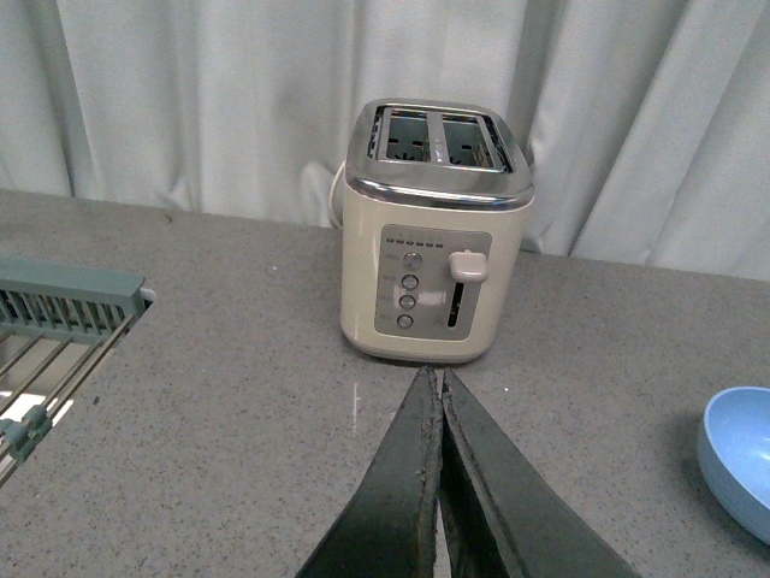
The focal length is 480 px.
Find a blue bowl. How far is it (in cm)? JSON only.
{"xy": [734, 438], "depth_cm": 39.3}
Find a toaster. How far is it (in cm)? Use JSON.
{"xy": [434, 189], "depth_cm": 34.8}
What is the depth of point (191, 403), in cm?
40.7
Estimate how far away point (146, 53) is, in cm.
56.2
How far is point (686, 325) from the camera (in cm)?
54.8
